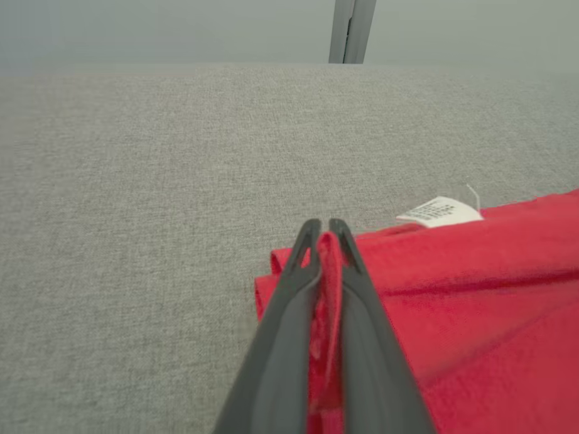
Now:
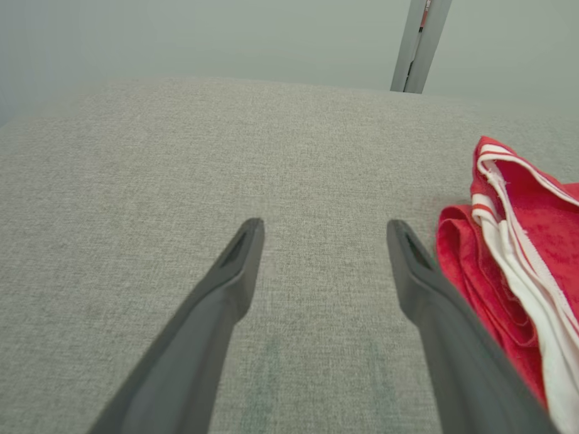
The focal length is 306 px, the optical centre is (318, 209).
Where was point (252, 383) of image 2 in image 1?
out of view
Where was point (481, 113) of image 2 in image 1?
[439, 87]
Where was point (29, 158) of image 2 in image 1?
out of view
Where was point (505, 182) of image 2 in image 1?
moved
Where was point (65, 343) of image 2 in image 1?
out of view
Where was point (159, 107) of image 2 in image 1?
[11, 127]
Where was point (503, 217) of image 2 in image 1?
moved
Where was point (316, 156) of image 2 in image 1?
[241, 182]
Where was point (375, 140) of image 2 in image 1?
[318, 144]
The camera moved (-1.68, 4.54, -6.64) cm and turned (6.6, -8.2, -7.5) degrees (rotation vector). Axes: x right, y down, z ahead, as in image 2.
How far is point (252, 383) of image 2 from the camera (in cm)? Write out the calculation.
Match in image 1: out of view, so can't triangulate
Depth ≈ 13.5 cm
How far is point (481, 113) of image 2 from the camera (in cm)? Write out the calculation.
Match in image 1: (439, 87)
Lens distortion: small
With the camera's turn undone = (439, 87) rotated by (-6.6, 8.2, 7.5) degrees = (501, 139)
Parallax in y = 139 − 113 = 26 px
Pixels from centre = 139 − 209 = -70 px
Depth = (focal length × move down − pixels from centre × move ahead) ÷ parallax = (306 × 4.54 − (-70) × (-6.64)) ÷ 26 = (1389.24 − 464.8) ÷ 26 = 924.44 ÷ 26 = 35.6 cm
